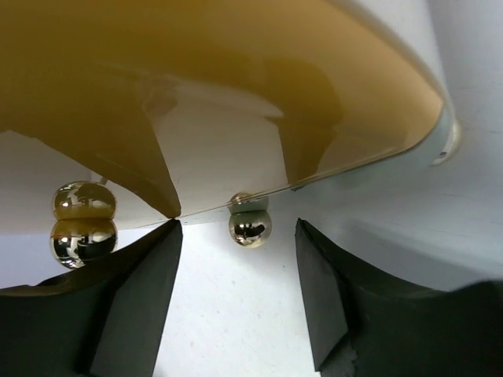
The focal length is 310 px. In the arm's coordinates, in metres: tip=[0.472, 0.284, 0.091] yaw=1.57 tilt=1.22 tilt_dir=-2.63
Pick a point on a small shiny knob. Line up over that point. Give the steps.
Small shiny knob: pixel (79, 199)
Going straight down, the gripper lands at: (238, 227)
Offset right in the picture ≈ 0.005 m, ignoring height (the point only appears left of the landing spot because of the viewpoint)
Offset up in the picture ≈ 0.010 m
Picture right, in the arm's axes = (cos(yaw), sin(yaw)) = (cos(1.57), sin(1.57)) = (0.001, 1.000)
Picture up, in the arm's axes = (-sin(yaw), cos(yaw)) = (-1.000, 0.001)
Move = offset right · picture right + offset up · picture up = 0.005 · (0.001, 1.000) + 0.010 · (-1.000, 0.001) = (-0.010, 0.005) m
New position = tip + move = (0.472, 0.284) + (-0.010, 0.005) = (0.462, 0.289) m
Distance to move = √((-0.010)² + 0.005²) = 0.011 m
Lined up before moving (within 0.02 m)? 0.011 < 0.02, so yes
